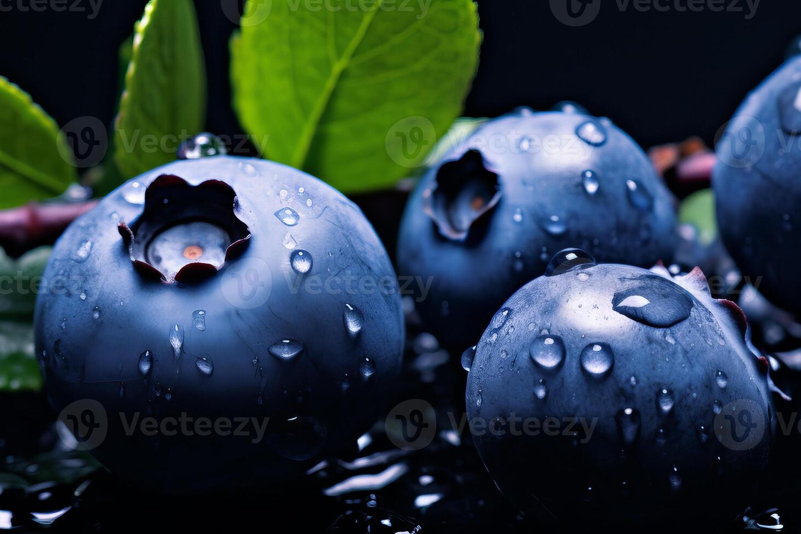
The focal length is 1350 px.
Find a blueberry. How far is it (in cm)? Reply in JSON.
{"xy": [219, 325], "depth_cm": 5.5}
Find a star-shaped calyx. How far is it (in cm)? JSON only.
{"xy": [186, 231], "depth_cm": 5.9}
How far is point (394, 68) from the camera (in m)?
0.07
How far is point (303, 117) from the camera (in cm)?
7.2
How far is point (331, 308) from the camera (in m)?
0.06
